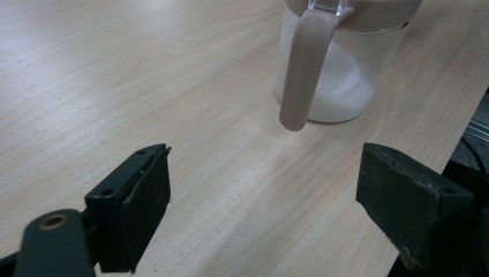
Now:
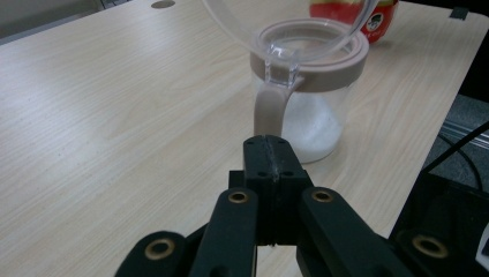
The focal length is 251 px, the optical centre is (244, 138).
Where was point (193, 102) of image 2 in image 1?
[208, 55]
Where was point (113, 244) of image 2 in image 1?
hidden
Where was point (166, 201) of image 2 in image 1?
[177, 152]
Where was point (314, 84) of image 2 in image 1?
[364, 18]
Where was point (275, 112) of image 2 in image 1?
[318, 42]
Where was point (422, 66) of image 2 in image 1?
[461, 35]
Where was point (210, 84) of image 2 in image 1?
[227, 39]
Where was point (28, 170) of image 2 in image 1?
[25, 111]
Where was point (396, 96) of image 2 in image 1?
[431, 63]
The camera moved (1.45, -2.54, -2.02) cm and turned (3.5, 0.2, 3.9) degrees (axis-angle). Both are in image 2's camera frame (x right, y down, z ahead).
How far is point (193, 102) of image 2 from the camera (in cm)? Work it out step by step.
Same point in image 1: (208, 55)
Lens distortion: small
Corrected for the turn = (208, 55) rotated by (-3.5, -0.2, -3.9) degrees = (203, 74)
Parallax in y = 74 − 102 = -28 px
Pixels from centre = 74 − 138 = -64 px
Depth = (focal length × move down − pixels from centre × move ahead) ÷ parallax = (251 × (-2.54) − (-64) × (-2.02)) ÷ (-28) = (-637.54 − 129.28) ÷ (-28) = -766.82 ÷ (-28) = 27.4 cm
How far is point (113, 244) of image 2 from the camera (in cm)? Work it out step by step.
Same point in image 1: hidden, so can't triangulate
Estimated depth ≈ 17.3 cm
